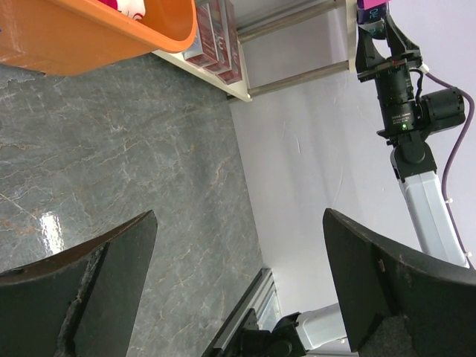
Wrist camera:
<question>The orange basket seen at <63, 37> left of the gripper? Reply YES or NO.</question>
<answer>YES</answer>
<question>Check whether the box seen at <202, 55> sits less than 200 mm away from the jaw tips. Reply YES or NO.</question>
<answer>NO</answer>
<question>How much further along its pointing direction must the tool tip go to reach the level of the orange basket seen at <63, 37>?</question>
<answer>5.9 in</answer>
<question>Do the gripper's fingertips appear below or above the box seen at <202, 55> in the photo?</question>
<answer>below</answer>
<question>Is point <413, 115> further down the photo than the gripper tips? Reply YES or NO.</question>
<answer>NO</answer>
